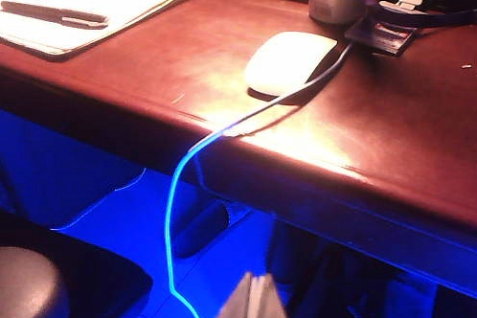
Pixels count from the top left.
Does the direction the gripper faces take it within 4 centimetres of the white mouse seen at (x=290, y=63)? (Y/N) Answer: N
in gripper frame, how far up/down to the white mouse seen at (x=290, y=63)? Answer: 7.1 centimetres down
